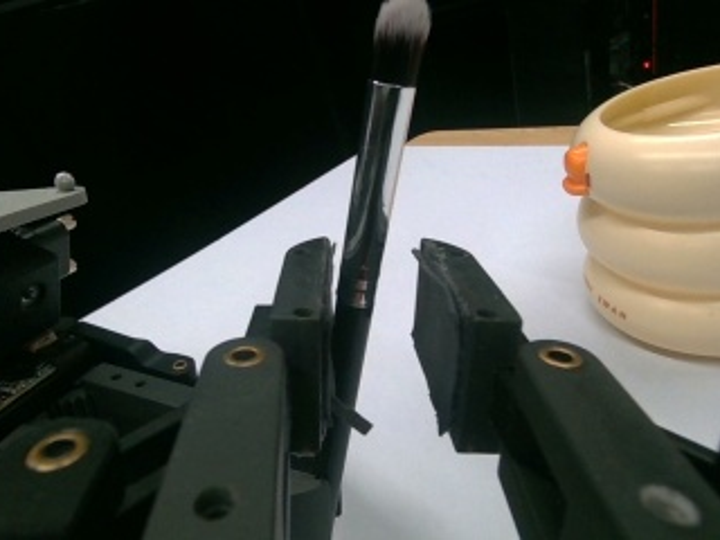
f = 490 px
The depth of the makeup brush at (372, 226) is 0.09 m.
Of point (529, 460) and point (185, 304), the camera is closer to point (529, 460).
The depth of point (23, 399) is 0.14 m.
